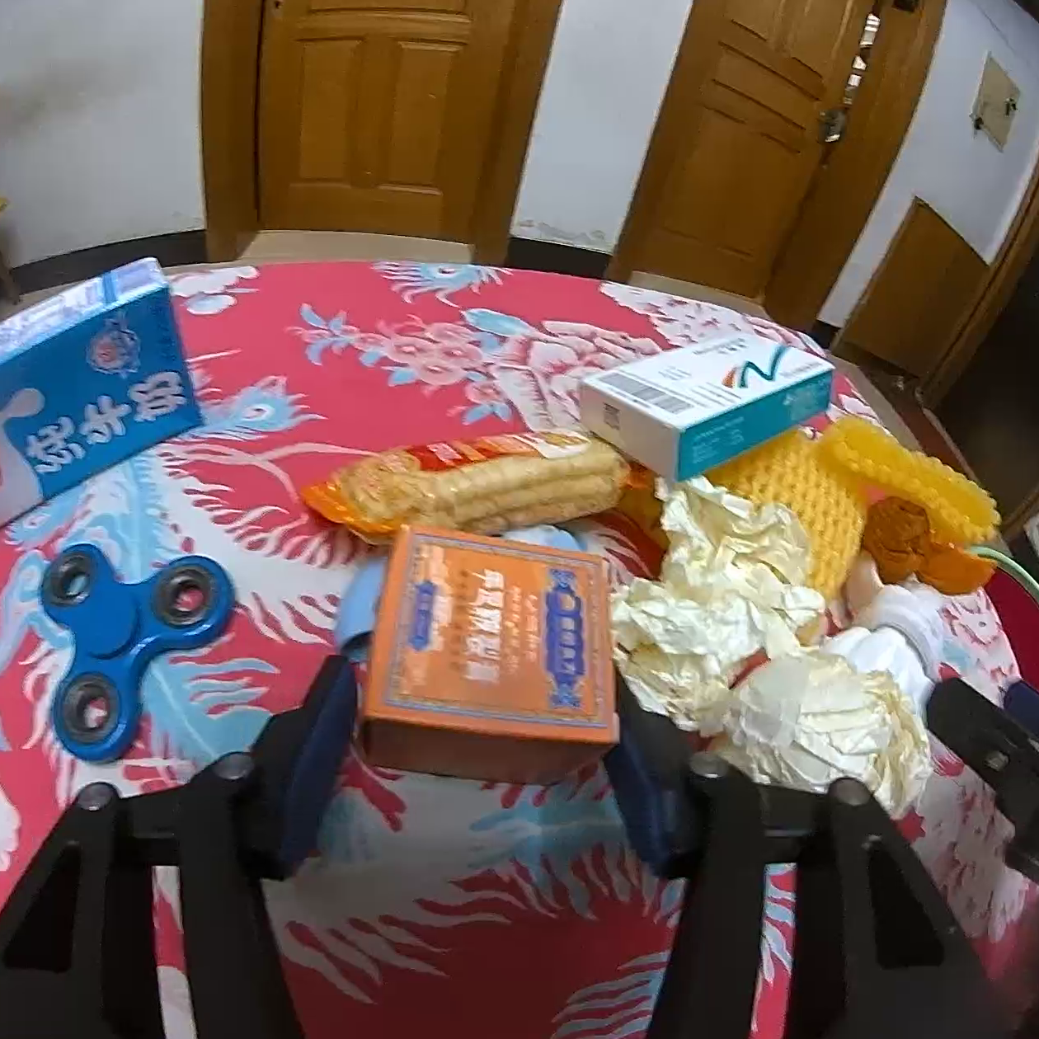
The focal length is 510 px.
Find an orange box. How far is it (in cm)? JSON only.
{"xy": [493, 643], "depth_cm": 9.9}
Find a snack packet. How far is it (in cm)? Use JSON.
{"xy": [481, 486], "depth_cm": 13.7}
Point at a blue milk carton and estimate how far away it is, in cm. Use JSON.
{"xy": [60, 396], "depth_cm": 12.6}
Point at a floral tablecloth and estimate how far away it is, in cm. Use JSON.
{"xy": [398, 882], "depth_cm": 10.2}
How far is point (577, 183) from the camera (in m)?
1.257
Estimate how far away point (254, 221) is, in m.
1.439
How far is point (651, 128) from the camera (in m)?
1.081
